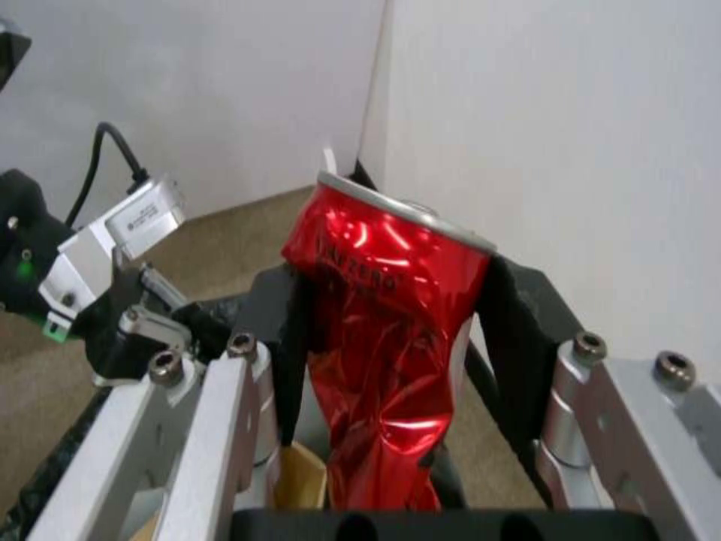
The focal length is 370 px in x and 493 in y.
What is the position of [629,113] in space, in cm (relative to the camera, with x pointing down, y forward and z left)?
(-14.2, 43.4, -32.0)

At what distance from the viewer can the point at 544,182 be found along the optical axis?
0.543 m

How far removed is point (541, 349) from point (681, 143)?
453 mm

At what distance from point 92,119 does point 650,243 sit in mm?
806

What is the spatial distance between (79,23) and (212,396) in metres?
0.635

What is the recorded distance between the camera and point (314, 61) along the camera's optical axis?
0.734m

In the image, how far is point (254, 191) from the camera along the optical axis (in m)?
0.839

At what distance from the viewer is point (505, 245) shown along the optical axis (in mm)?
627

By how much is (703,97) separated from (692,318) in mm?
184

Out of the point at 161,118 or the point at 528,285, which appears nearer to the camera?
the point at 528,285

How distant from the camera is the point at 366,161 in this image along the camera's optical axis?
0.942m

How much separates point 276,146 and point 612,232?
0.631m

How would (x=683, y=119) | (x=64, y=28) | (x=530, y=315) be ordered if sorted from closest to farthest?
(x=530, y=315), (x=683, y=119), (x=64, y=28)

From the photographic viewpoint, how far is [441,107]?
2.255ft

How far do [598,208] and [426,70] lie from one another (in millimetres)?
367

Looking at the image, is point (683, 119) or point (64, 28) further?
point (64, 28)

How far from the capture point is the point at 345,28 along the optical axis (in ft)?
2.400

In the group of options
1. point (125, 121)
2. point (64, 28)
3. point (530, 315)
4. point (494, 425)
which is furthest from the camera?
point (494, 425)

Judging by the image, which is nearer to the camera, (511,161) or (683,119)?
(683,119)

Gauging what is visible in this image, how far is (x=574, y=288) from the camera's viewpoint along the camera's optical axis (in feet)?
1.757

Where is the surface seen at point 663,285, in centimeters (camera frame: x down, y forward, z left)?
(1.2, 44.0, -36.6)

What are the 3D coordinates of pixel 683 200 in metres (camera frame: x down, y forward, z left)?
(-0.059, 0.408, -0.361)

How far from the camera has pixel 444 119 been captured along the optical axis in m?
0.685
